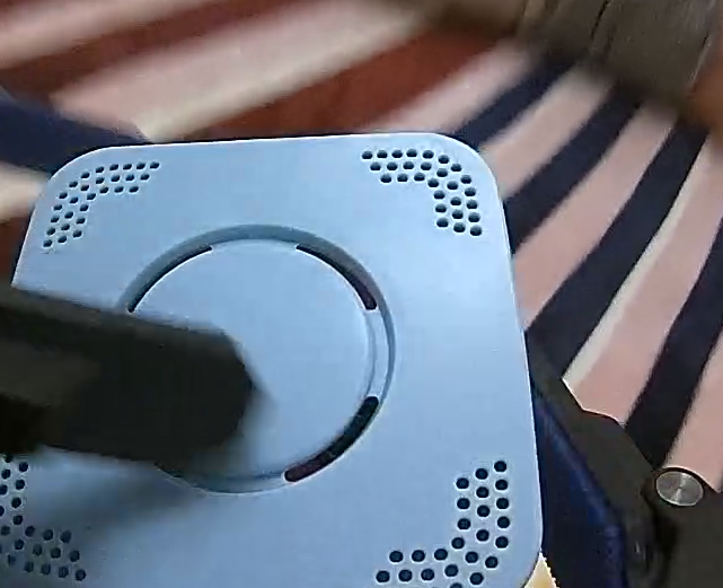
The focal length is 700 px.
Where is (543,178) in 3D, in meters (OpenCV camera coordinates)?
(0.129, -0.076, 0.475)

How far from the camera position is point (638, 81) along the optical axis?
568 mm

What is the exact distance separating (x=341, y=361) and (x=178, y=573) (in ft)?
0.12

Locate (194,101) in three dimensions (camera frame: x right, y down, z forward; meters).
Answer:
(-0.114, -0.131, 0.454)

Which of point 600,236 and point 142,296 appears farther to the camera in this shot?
point 600,236

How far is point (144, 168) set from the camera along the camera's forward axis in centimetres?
11.4

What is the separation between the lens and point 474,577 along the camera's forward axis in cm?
8.0

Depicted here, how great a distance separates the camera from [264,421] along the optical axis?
9.3 cm

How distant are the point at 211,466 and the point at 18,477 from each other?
27 millimetres

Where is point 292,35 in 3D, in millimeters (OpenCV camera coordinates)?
(-54, -211, 541)

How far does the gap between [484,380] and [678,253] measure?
407 mm

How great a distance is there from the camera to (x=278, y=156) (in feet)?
0.37

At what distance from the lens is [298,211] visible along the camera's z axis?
4.26 inches

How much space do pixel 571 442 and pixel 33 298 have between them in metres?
0.07

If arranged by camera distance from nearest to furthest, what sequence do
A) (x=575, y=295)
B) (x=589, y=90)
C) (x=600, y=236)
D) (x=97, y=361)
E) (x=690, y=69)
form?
1. (x=97, y=361)
2. (x=575, y=295)
3. (x=600, y=236)
4. (x=690, y=69)
5. (x=589, y=90)

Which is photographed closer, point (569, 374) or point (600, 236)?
point (569, 374)

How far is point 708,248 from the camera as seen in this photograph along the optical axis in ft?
1.49

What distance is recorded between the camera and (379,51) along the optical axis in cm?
55.2

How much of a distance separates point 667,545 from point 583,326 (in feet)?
1.04

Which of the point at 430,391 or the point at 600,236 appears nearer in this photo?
the point at 430,391

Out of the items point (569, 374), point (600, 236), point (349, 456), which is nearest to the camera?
point (349, 456)

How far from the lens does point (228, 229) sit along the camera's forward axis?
108mm

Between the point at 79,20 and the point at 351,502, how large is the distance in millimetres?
528
